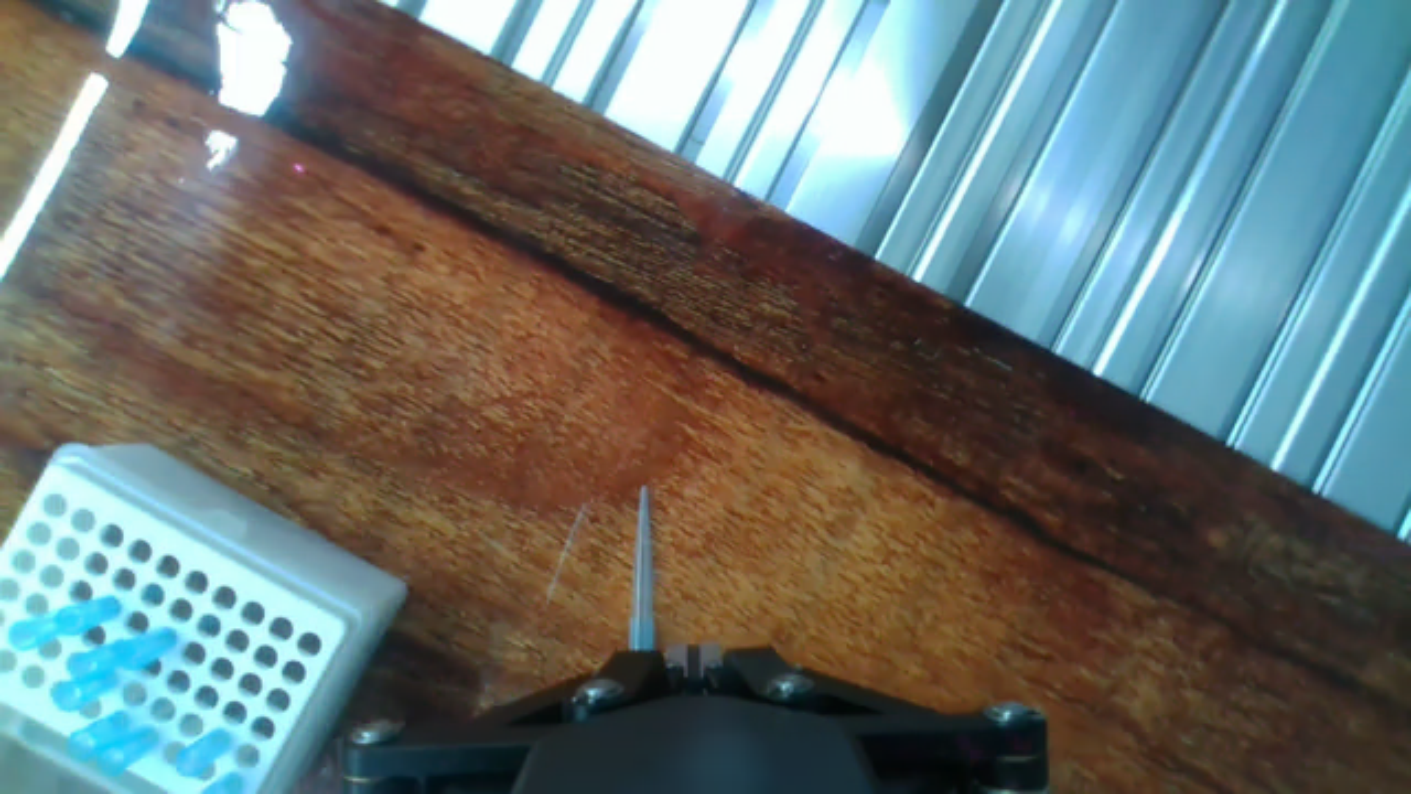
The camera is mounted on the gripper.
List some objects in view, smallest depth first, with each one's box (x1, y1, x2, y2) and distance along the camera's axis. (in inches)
1. blue pipette tip: [68, 712, 130, 761]; 12.3 in
2. blue pipette tip: [55, 596, 121, 635]; 12.4 in
3. blue pipette tip: [97, 728, 159, 776]; 12.4 in
4. blue pipette tip: [9, 615, 60, 651]; 12.4 in
5. blue pipette tip: [66, 642, 123, 679]; 12.5 in
6. blue pipette tip: [115, 629, 179, 670]; 12.5 in
7. blue pipette tip: [174, 728, 234, 776]; 12.5 in
8. blue pipette tip: [51, 673, 117, 712]; 12.6 in
9. white pipette tip box: [0, 446, 406, 794]; 12.9 in

